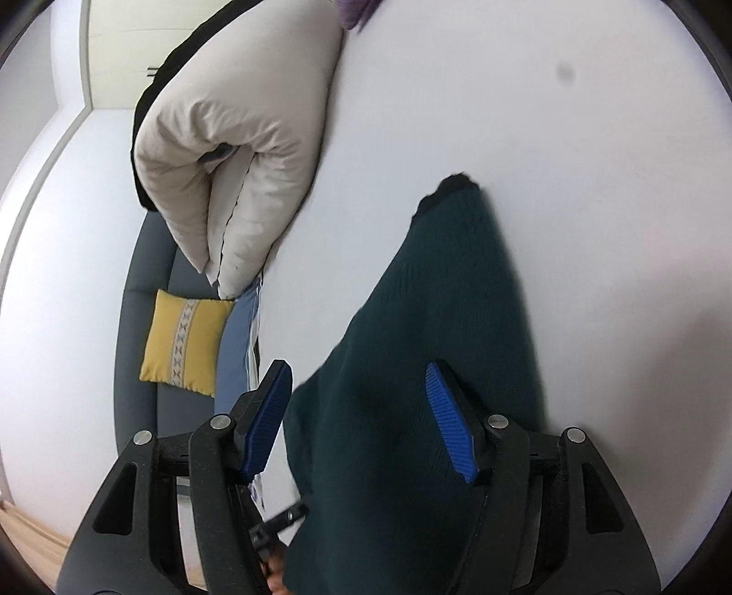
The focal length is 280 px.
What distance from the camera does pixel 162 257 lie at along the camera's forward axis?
1228mm

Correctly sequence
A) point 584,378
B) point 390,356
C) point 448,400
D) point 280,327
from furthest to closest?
point 280,327 → point 390,356 → point 448,400 → point 584,378

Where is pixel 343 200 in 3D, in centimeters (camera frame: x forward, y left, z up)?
(26.6, 1.5, 9.7)

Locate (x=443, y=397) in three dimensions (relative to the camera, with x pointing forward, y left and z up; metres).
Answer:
(0.096, -0.031, -0.036)

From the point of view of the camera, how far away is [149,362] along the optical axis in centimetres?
100.3

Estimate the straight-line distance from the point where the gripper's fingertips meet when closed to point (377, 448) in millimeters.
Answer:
41

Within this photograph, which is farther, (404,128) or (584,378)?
(404,128)

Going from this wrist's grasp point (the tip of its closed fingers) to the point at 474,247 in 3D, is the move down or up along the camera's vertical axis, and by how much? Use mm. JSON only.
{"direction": "up", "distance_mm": 58}

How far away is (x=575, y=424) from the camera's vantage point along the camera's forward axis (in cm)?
6.2

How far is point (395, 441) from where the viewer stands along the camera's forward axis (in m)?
0.127

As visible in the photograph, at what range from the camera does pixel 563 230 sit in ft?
0.247

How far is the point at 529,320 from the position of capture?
0.283 ft

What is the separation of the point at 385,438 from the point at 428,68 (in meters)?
0.242

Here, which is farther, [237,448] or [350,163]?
[350,163]

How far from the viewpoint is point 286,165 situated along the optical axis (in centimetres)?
33.9

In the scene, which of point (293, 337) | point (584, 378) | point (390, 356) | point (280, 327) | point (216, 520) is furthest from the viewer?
point (280, 327)

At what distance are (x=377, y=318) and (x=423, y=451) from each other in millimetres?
71

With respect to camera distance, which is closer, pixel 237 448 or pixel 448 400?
pixel 237 448

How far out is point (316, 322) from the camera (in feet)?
0.962

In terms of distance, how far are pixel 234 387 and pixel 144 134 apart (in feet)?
2.485

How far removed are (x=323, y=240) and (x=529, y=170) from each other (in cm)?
24.4

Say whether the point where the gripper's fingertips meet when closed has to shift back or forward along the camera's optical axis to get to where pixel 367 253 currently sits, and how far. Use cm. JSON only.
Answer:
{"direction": "forward", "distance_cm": 7.6}

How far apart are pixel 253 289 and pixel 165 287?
76.5 centimetres

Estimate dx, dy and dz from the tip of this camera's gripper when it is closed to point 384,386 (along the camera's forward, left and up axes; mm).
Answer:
(10, -12, -7)

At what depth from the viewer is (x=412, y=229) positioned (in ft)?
0.457

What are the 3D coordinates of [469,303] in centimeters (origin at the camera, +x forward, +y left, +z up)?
(10.8, -4.4, -0.1)

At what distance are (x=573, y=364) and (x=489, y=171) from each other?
8.7cm
